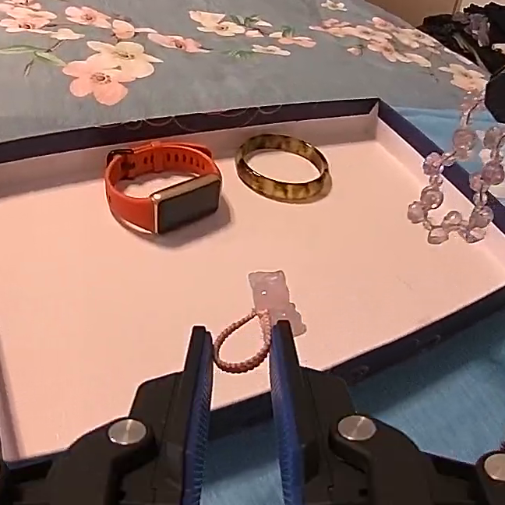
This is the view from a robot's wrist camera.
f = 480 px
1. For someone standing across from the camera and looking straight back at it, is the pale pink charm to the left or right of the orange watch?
Left.
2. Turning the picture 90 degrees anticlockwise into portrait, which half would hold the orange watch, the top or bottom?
Bottom.
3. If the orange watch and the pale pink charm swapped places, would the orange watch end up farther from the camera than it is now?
No.
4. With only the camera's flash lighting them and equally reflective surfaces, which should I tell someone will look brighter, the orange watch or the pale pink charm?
The pale pink charm.
